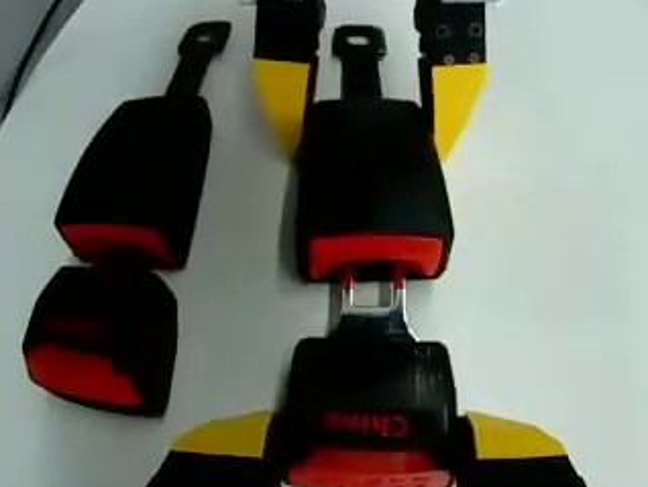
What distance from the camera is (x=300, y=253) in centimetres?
14.8

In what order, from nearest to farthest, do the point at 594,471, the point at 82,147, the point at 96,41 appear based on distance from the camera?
the point at 594,471 < the point at 82,147 < the point at 96,41

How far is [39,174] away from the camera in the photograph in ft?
0.630

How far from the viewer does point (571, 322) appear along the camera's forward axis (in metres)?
0.149

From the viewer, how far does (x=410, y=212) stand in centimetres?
14.0

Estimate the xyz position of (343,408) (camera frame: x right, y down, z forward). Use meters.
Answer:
(0.005, 0.046, 0.114)

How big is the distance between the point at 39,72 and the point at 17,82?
18 mm

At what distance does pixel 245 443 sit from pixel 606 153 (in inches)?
8.27

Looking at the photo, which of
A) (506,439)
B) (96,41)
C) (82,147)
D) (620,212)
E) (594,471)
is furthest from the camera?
(96,41)

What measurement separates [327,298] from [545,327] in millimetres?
85

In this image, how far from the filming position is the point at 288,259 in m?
0.167

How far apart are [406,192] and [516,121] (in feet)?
0.320

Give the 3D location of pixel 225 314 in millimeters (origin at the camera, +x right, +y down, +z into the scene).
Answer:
(-37, 27, 157)

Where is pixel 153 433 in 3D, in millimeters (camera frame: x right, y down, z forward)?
(-62, 69, 137)

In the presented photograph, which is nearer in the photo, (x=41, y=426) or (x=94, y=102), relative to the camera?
(x=41, y=426)

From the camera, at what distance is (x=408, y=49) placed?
22.2cm

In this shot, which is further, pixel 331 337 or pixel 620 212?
pixel 620 212

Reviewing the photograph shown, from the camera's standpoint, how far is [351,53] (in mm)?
205

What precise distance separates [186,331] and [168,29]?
7.70 inches

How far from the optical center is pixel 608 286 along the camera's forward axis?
155mm

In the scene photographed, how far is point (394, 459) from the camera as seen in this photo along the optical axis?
10.6 centimetres

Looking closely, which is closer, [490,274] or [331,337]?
[331,337]
